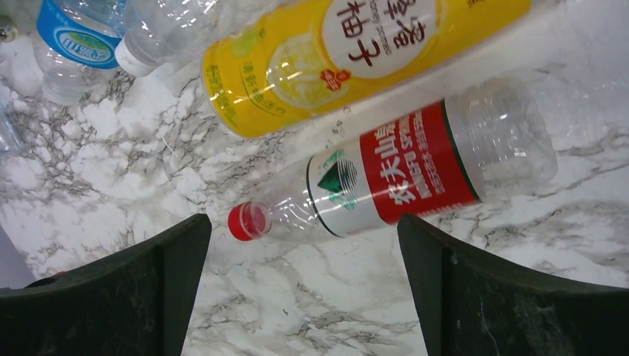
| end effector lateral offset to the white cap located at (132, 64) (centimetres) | left 14 |
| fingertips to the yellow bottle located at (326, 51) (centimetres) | 8 |
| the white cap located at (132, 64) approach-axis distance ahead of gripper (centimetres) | 15 |
